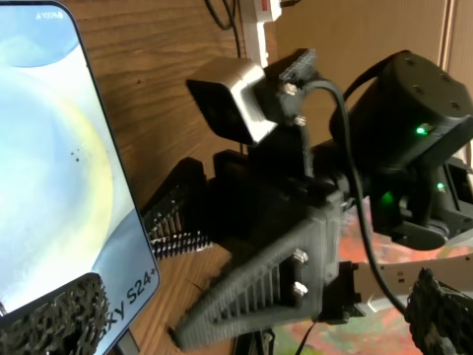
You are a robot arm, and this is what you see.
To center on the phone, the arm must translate left.
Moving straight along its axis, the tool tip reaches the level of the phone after 3.7 centimetres.
